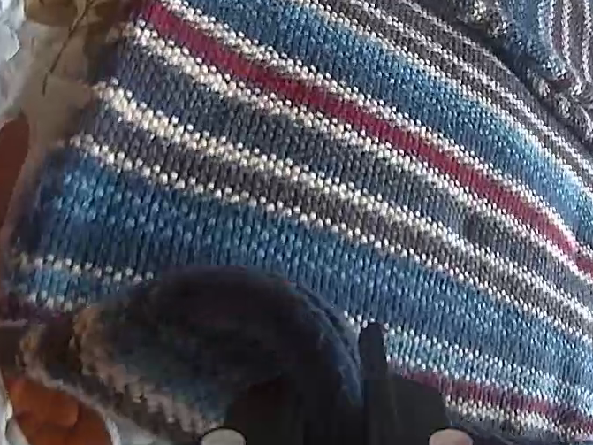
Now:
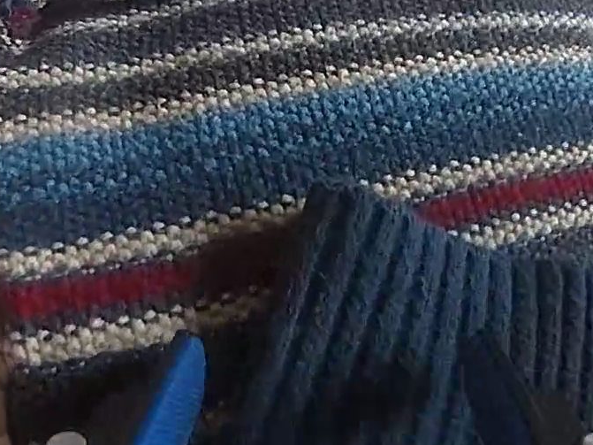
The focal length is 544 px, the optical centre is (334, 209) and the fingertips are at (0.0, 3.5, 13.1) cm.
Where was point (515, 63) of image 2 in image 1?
[466, 94]
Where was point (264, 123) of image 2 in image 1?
[321, 28]
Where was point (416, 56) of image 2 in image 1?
[415, 53]
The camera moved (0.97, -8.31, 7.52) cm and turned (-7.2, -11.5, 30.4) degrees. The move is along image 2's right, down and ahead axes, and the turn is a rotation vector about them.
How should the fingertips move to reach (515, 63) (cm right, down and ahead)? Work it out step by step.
In image 1: (466, 94)
Lens distortion: large, but it has little effect on this depth
Corrected for the turn = (466, 94) rotated by (7.2, 11.5, -30.4) degrees = (486, -74)
Shift in y = -74 − 63 = -137 px
Pixels from centre = -74 − 209 = -283 px
Depth = (focal length × move down − pixels from centre × move ahead) ÷ shift = (544 × (-8.31) − (-283) × 7.52) ÷ (-137) = (-4520.64 − (-2128.16)) ÷ (-137) = -2392.48 ÷ (-137) = 17.5 cm
Right of the camera ≈ 6.2 cm
Down from the camera ≈ -5.0 cm
Offset = (right, down, depth) − fingertips = (6.2, -5.0, 17.5) − (0.0, 3.5, 13.1) = (6.2, -8.5, 4.4) cm
Would closing now pinch that exact spot? no
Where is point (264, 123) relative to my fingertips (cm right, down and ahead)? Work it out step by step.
In image 1: (321, 28)
Lens distortion: small
Corrected for the turn = (321, 28) rotated by (7.2, 11.5, -30.4) degrees = (315, -43)
Shift in y = -43 − 123 = -166 px
Pixels from centre = -43 − 209 = -252 px
Depth = (focal length × move down − pixels from centre × move ahead) ÷ shift = (544 × (-8.31) − (-252) × 7.52) ÷ (-166) = (-4520.64 − (-1895.04)) ÷ (-166) = -2625.6 ÷ (-166) = 15.8 cm
Right of the camera = (x − centre x) × depth ÷ focal length = (264 − 334) × 15.8 ÷ 544 = -2.0 cm
Down from the camera = (y − centre y) × depth ÷ focal length = (123 − 209) × 15.8 ÷ 544 = -2.5 cm
Offset = (right, down, depth) − fingertips = (-2.0, -2.5, 15.8) − (0.0, 3.5, 13.1) = (-2.0, -6.0, 2.7) cm
Would closing now pinch that exact spot? no
